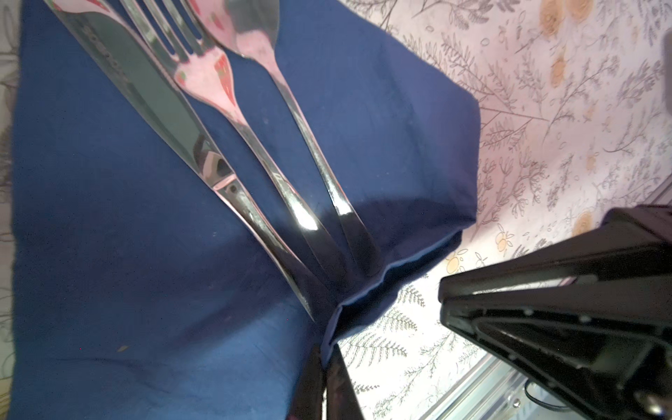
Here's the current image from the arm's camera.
Gripper direction (vertical, image) to get away from the fork @ (199, 70): down.
The gripper backs away from the napkin @ (164, 326) by moving to the right.
On the horizontal axis of the image, the fork @ (199, 70) is positioned relative to the gripper on the left.
